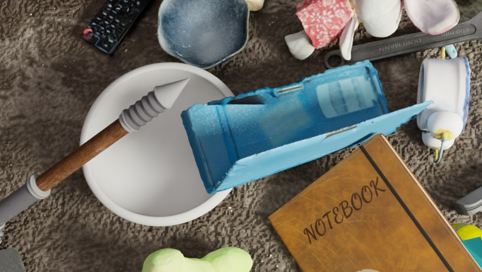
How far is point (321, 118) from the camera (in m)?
0.503
